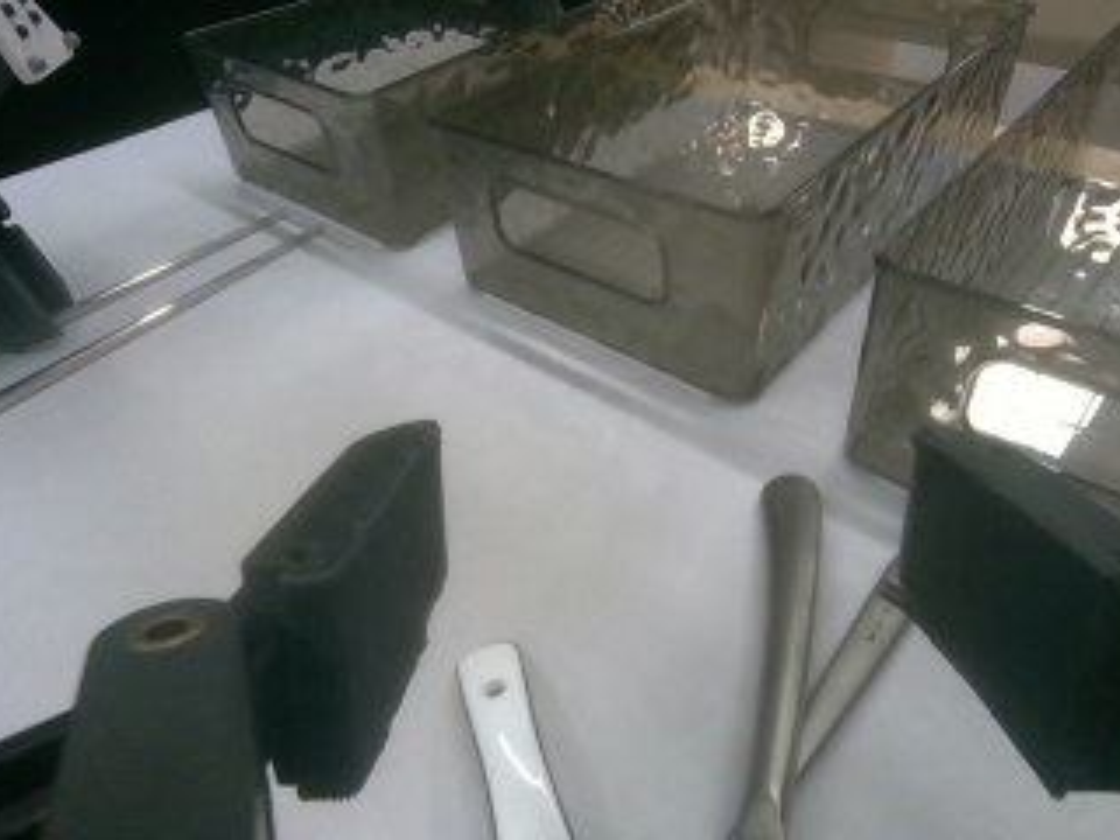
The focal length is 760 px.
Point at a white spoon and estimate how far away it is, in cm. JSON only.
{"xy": [512, 736], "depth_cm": 18.7}
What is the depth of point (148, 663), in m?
0.059
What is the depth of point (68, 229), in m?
0.411
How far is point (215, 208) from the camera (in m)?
0.419
